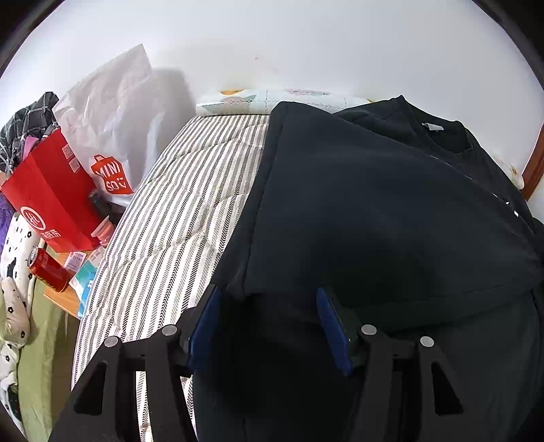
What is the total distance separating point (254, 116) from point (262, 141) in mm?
82

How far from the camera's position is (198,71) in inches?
10.35

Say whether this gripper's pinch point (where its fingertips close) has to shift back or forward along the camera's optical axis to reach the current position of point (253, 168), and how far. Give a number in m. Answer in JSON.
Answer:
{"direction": "forward", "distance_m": 0.081}

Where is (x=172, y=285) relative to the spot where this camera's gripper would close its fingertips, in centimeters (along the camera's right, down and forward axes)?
(-7.0, 0.2, 0.6)

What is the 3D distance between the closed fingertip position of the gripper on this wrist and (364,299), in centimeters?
6.9

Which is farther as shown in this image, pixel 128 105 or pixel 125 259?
pixel 128 105

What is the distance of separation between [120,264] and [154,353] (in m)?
0.124

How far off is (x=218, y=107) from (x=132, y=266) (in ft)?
0.867

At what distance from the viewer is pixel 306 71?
0.256 m

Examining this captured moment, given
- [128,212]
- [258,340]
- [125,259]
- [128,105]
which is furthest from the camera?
[128,105]

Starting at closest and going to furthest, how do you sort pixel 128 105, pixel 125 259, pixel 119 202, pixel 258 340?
1. pixel 258 340
2. pixel 125 259
3. pixel 128 105
4. pixel 119 202

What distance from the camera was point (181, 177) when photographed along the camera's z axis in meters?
0.205

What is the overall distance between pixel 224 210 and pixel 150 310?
0.102 metres

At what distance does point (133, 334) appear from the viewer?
113mm

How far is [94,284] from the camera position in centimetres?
13.2

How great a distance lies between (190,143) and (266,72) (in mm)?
176

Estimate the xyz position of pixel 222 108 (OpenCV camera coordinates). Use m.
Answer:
(-0.073, -0.200, 0.279)

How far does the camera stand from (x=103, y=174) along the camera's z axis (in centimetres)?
28.8

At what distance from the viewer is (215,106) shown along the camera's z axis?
27.7 centimetres

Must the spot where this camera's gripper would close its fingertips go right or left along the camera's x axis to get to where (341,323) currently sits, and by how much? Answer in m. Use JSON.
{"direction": "right", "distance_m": 0.033}

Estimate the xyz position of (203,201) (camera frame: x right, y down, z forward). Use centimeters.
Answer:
(-6.1, -3.2, 18.6)

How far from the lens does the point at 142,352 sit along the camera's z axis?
6.4 centimetres

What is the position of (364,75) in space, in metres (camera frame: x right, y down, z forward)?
(0.156, -0.264, 0.241)

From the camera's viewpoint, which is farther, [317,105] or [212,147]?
[317,105]

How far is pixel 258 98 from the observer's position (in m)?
0.269

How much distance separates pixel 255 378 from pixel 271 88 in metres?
0.372

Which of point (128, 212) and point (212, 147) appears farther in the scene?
point (212, 147)
